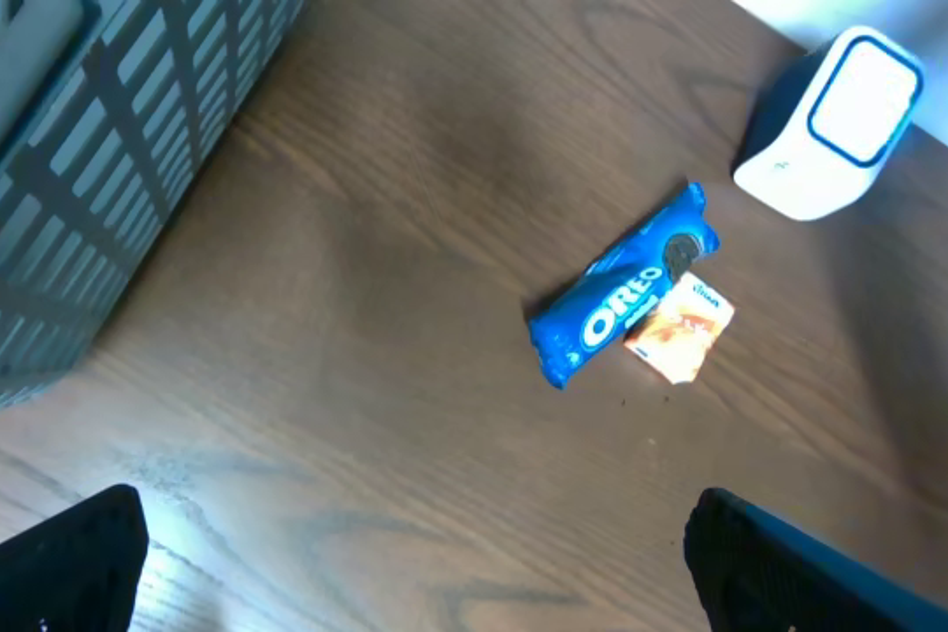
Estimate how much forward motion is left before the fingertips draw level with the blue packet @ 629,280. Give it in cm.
31.2 centimeters
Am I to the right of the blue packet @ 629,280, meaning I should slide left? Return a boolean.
False
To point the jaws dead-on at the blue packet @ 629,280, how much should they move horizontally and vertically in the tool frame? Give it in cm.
15.7 centimeters to the right and 8.5 centimeters down
